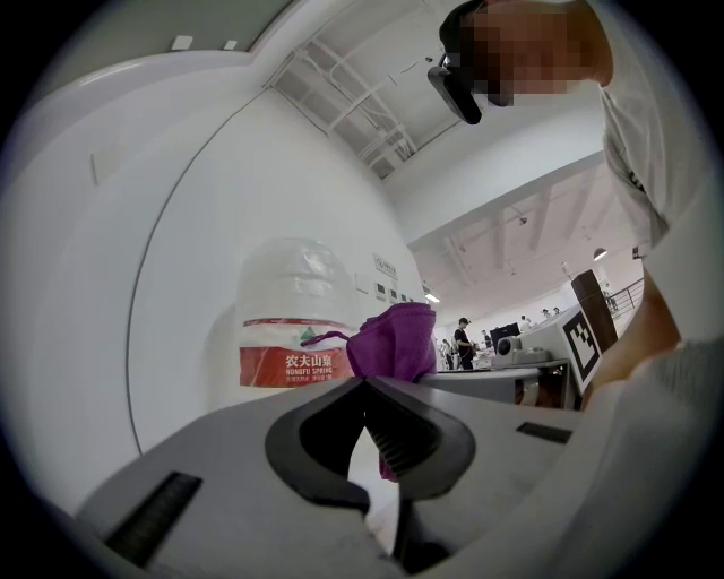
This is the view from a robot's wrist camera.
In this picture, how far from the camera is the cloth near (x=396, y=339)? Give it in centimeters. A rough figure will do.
12
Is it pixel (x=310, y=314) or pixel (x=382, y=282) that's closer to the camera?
pixel (x=310, y=314)
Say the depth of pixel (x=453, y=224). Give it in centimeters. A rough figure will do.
150
